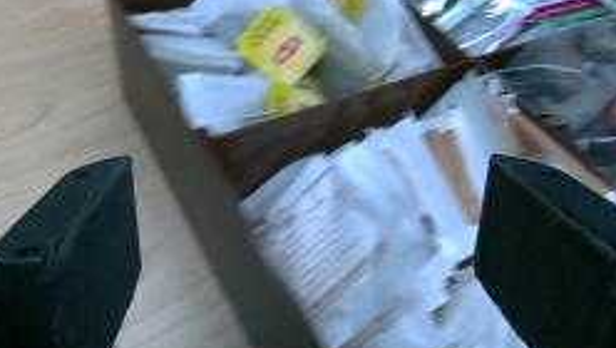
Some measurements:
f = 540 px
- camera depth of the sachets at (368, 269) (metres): 0.18
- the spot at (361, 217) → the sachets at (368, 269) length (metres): 0.02
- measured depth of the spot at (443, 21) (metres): 0.27
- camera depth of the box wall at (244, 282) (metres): 0.17
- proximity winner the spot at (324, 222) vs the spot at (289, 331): spot at (289, 331)
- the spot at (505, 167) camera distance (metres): 0.10
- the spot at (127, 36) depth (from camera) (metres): 0.21
